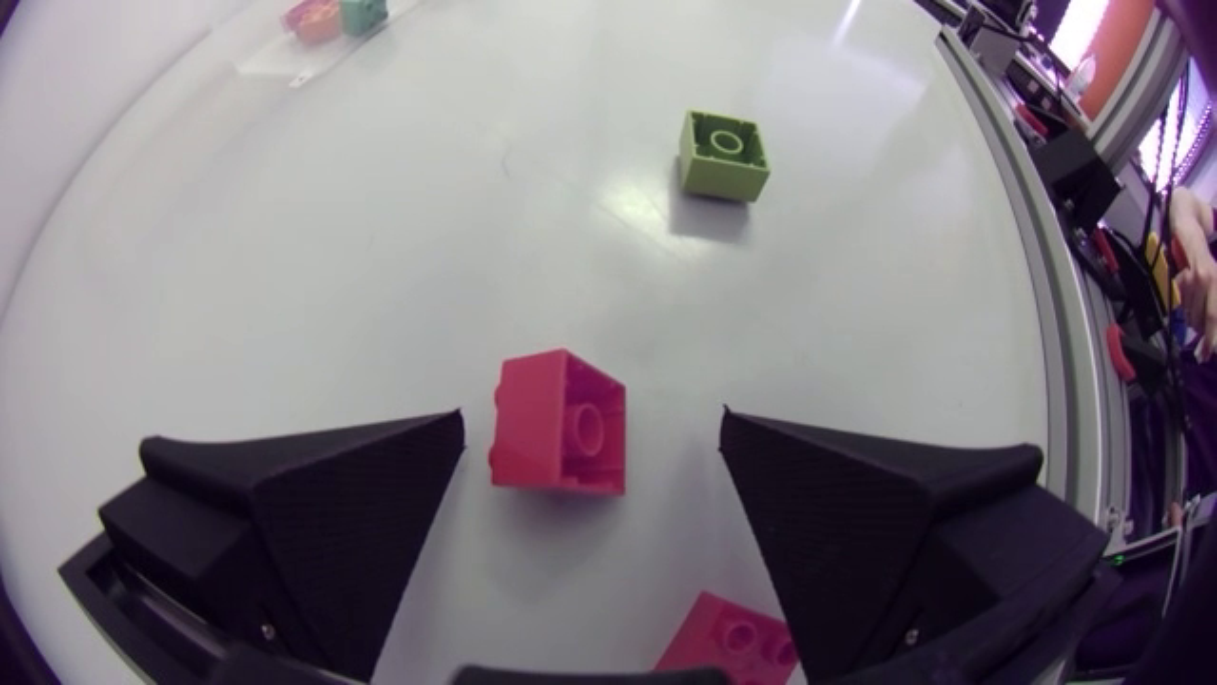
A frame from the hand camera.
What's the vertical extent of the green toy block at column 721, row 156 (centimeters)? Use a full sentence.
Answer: In this pose, the height of the green toy block at column 721, row 156 is 2.3 cm.
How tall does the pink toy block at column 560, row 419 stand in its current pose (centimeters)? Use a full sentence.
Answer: In this pose, the height of the pink toy block at column 560, row 419 is 3.8 cm.
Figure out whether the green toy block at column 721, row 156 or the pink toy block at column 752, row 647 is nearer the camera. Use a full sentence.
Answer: Depth-wise, of the pink toy block at column 752, row 647 and the green toy block at column 721, row 156, the nearer is the pink toy block.
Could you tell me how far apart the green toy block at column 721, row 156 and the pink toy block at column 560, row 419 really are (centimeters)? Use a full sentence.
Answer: A string stretched from the green toy block at column 721, row 156 to the pink toy block at column 560, row 419 would measure 12.1 cm.
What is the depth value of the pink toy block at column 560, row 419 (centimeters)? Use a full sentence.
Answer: The pink toy block at column 560, row 419 has a depth from the camera of 9.0 cm.
